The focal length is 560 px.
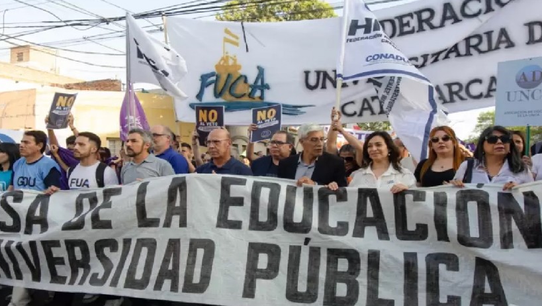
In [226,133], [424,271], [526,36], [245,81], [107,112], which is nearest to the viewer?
[424,271]

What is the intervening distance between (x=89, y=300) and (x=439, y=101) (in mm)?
4201

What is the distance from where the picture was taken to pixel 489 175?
14.1ft

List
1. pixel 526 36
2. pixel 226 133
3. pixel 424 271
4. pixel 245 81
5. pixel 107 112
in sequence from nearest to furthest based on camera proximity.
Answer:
pixel 424 271 < pixel 226 133 < pixel 526 36 < pixel 245 81 < pixel 107 112

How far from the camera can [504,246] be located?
377 centimetres

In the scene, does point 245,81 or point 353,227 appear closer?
point 353,227

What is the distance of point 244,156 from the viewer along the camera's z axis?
30.9ft

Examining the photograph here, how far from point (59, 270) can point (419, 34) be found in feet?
15.0

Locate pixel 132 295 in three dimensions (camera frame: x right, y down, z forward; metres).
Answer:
(-1.08, 1.10, 4.27)

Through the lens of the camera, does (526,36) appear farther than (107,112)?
No

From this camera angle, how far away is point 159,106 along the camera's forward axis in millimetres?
22257

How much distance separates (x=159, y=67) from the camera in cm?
680

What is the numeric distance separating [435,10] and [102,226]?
14.3 ft

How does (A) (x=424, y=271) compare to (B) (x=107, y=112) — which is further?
(B) (x=107, y=112)

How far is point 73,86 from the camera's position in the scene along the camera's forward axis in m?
28.7

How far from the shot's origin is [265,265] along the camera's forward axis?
409 cm

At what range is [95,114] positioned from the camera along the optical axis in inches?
837

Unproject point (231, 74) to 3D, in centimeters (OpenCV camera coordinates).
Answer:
(-51, -101, 721)

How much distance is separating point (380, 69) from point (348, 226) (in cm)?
192

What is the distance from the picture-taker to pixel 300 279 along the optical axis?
4013 millimetres

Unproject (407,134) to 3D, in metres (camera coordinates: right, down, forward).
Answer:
(1.39, -0.18, 5.71)

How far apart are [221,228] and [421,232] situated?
1.48 meters

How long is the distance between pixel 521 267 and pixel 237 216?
2.01 meters
